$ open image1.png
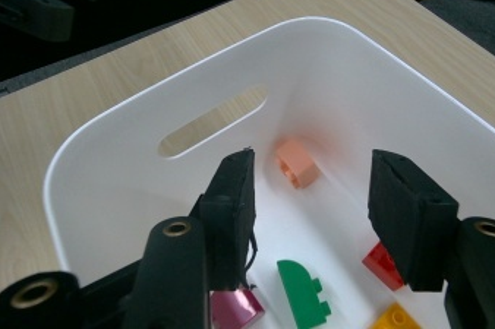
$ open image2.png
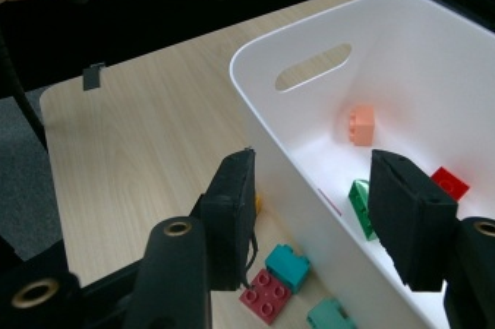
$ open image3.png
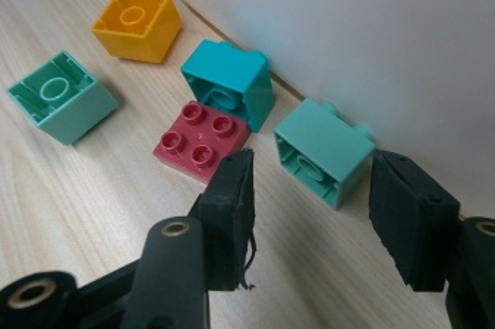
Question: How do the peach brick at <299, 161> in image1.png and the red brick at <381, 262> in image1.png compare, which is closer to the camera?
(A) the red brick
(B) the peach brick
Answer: (A) the red brick

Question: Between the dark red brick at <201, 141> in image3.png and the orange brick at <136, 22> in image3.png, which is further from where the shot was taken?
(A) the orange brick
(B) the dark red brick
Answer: (A) the orange brick

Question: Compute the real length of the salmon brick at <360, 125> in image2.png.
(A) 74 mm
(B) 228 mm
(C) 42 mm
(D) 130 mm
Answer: (C) 42 mm

